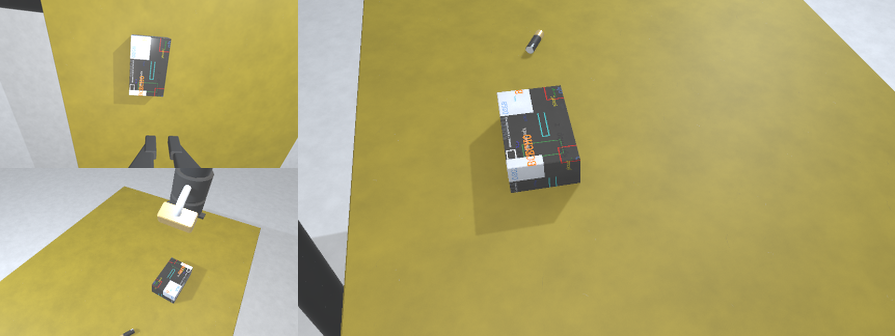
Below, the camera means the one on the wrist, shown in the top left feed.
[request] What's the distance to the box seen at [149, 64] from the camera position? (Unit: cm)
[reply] Close to 32.4 cm.
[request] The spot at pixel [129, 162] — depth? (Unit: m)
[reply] 0.511 m, roughly.
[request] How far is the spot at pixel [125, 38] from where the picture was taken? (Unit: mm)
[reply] Roughly 343 mm from the viewpoint.
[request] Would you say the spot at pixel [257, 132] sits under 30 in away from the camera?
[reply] Yes
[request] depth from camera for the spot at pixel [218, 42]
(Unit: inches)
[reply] It's 14.1 in away.
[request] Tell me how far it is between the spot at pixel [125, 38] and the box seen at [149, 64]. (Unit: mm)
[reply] 90 mm or so.
